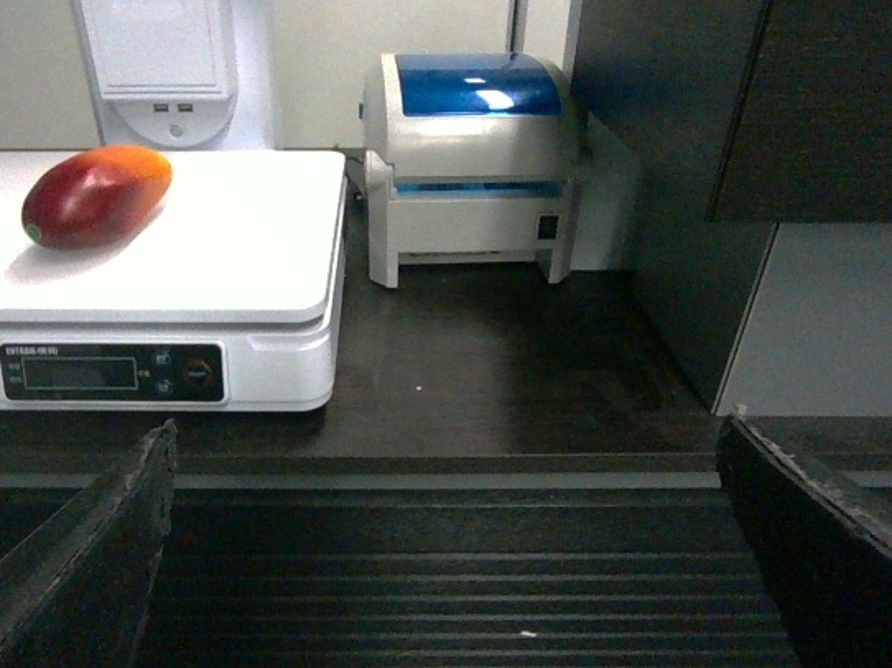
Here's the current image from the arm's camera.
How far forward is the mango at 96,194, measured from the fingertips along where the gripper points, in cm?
30.0

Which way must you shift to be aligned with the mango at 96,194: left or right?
left

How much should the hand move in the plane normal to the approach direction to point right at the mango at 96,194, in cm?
18.6 left and 8.0 down

